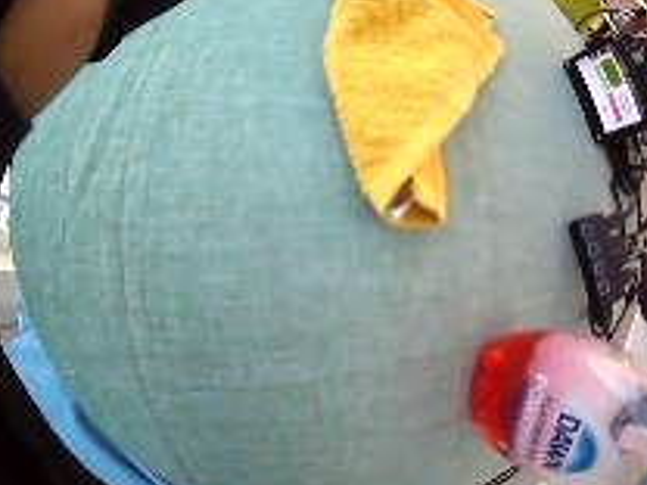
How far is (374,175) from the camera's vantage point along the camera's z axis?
0.356 feet

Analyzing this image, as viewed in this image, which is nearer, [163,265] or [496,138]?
[163,265]

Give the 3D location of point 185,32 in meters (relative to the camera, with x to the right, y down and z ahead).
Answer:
(-0.097, -0.126, 0.109)

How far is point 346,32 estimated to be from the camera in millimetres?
106

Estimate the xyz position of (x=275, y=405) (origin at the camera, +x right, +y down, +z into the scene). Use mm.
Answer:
(-27, 85, 115)

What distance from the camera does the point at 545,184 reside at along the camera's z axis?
160 millimetres

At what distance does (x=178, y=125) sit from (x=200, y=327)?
0.100 metres

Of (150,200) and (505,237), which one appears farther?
(505,237)

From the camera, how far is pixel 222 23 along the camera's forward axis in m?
0.113

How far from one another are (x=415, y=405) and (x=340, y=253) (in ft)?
0.349

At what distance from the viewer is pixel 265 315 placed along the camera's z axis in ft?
0.381

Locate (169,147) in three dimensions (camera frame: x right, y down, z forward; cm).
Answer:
(-8.0, -4.4, 11.0)

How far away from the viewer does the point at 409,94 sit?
98 millimetres

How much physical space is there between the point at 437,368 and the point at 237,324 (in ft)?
0.372

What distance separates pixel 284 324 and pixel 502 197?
0.163m

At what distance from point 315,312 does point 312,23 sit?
17.4 centimetres

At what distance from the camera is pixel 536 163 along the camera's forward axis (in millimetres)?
159

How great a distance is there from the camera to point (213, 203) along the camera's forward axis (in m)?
0.113

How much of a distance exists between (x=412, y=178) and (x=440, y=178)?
0.030m

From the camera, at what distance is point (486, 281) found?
14.3 centimetres
